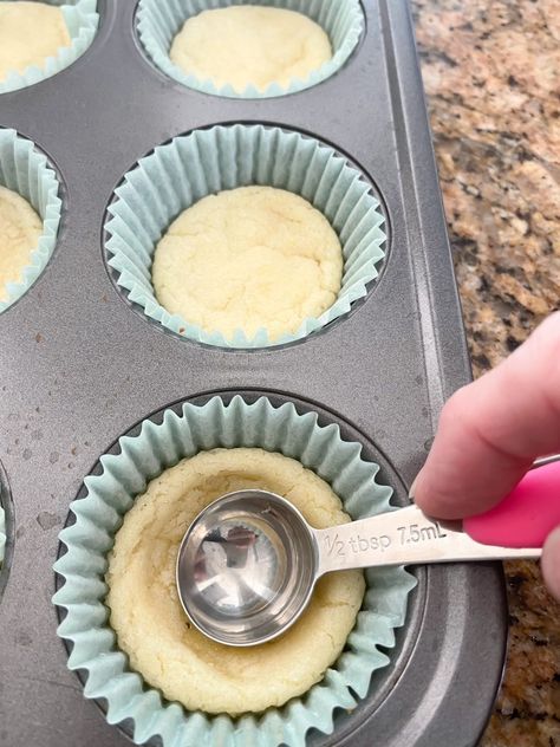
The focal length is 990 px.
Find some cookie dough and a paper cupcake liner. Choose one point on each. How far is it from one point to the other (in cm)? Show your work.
Cookie dough: pixel (165, 616), depth ~ 19.7 cm
Paper cupcake liner: pixel (110, 517), depth ~ 20.1 cm
Gap across the image ~ 2.2 cm
Depth gap = 20.1 - 19.7 = 0.4 cm
Straight-line distance = sqrt(gap across the image**2 + depth gap**2) = sqrt(2.2**2 + 0.4**2) = 2.2 cm
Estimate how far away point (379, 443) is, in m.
0.20
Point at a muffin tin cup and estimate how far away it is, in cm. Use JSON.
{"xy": [230, 171], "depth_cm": 25.1}
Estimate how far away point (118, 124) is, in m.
0.24
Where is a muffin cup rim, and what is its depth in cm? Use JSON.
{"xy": [163, 423], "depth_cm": 20.2}
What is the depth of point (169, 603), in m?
0.20
